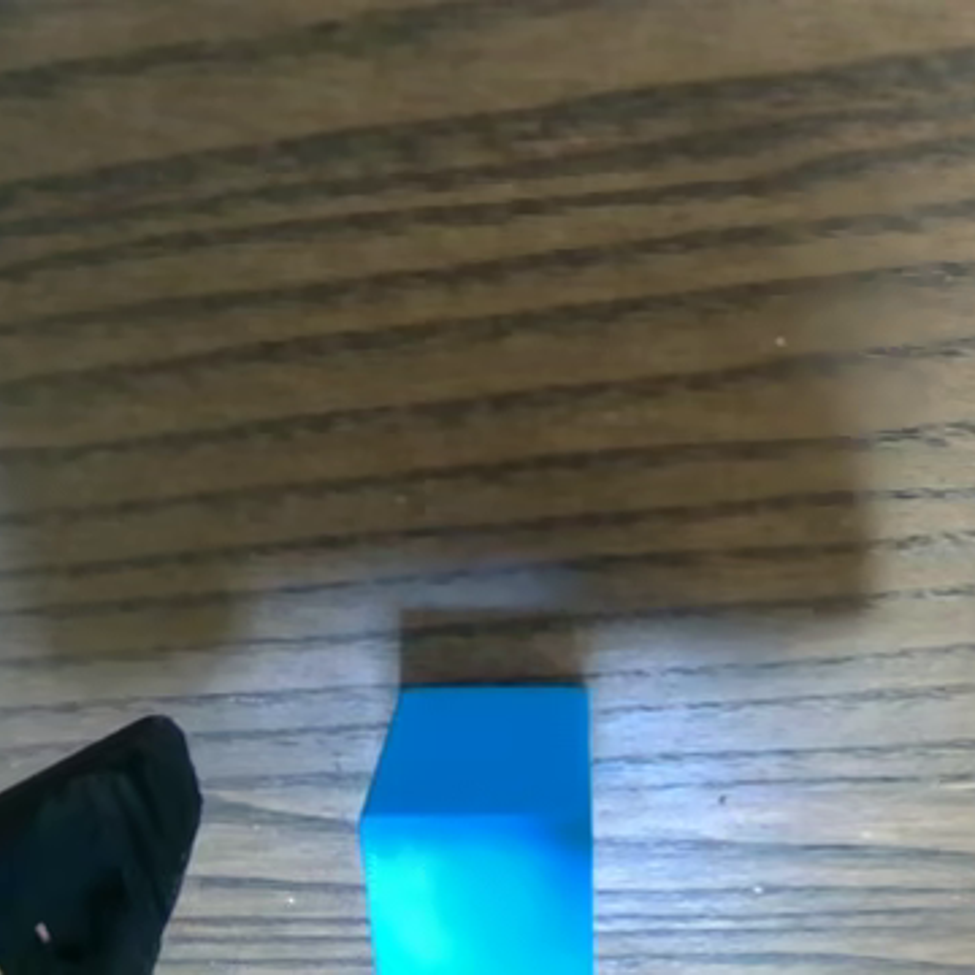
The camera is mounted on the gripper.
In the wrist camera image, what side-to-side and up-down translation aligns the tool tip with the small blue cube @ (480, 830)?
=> Move 1.2 centimetres to the left and 0.4 centimetres down to align with the small blue cube @ (480, 830).
